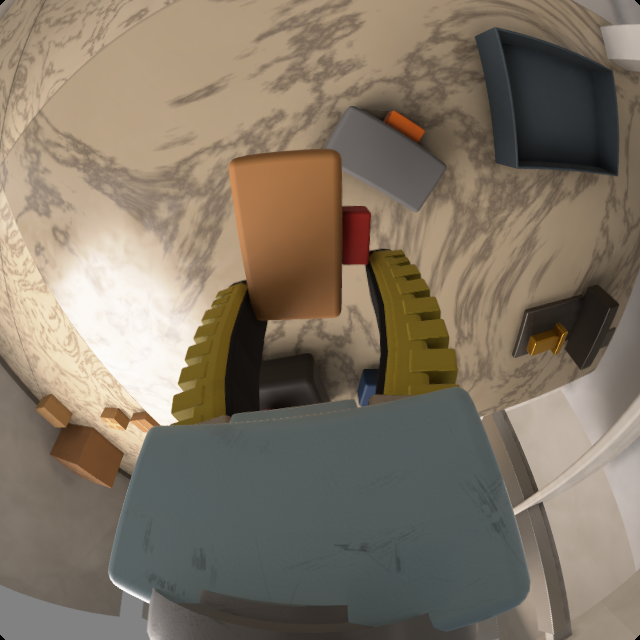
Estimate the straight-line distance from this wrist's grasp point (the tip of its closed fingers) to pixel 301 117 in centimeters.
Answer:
15.3

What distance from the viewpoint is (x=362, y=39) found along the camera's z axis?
0.13 m

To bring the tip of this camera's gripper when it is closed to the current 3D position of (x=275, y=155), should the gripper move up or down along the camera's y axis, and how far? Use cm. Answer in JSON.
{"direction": "up", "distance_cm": 4.8}

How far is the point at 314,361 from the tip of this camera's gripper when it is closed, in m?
0.19

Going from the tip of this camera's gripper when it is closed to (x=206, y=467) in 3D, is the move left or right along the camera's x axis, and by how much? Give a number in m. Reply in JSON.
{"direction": "left", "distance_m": 0.019}

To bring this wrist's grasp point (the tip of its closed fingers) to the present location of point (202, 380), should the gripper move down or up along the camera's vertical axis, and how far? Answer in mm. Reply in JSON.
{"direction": "down", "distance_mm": 34}

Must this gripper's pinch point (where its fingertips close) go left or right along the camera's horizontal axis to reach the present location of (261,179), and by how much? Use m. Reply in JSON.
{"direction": "left", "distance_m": 0.019}

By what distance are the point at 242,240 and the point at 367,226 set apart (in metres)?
0.05

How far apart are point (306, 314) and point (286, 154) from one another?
0.07m

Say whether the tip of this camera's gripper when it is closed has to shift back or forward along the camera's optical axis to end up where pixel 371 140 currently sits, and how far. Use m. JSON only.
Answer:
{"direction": "forward", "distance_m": 0.024}

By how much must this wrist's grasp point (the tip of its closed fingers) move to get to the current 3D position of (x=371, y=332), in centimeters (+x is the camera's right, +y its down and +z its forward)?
(6.4, 2.9, 17.1)

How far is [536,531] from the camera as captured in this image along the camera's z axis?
391mm

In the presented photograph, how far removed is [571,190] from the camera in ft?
0.62

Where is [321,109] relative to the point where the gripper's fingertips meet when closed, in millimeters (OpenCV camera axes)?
(5, -154, 31)

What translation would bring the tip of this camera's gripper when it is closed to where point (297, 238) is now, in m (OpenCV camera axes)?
(-0.006, -0.020, -0.031)

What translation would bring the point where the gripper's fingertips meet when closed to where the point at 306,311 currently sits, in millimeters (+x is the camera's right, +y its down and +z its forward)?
(-3, 10, -9)

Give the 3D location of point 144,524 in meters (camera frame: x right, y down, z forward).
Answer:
(-0.036, 0.042, 0.036)

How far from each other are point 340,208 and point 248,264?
0.153ft

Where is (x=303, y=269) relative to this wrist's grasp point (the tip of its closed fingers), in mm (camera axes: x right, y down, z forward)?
(-3, -8, -22)

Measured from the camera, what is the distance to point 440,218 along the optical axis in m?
0.23
